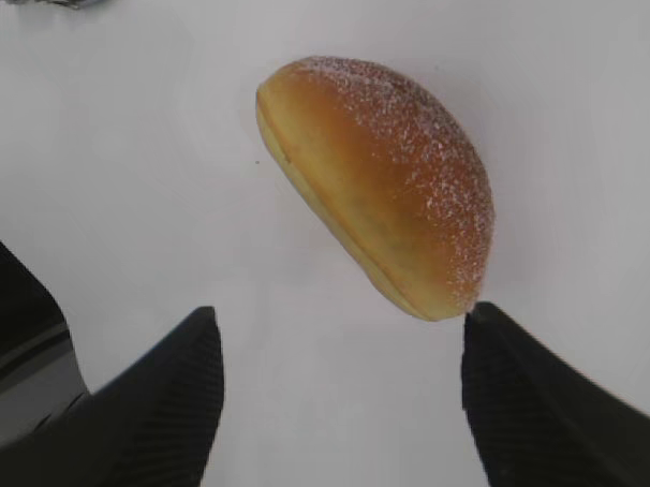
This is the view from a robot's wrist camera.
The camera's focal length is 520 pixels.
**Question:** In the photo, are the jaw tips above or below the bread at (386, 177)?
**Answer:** below

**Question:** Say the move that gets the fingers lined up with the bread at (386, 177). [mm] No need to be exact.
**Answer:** 16 mm to the right and 11 mm up

